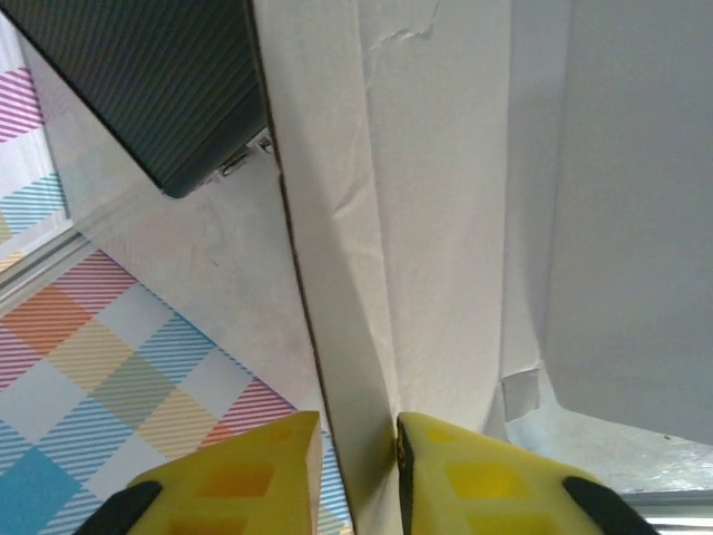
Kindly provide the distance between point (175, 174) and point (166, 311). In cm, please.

About 49.3 cm.

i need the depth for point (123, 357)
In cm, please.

About 68.2 cm.

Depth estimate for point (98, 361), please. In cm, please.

About 66.6 cm.

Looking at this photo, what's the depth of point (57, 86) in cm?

About 43.9 cm.

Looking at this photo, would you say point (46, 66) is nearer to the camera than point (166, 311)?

Yes.

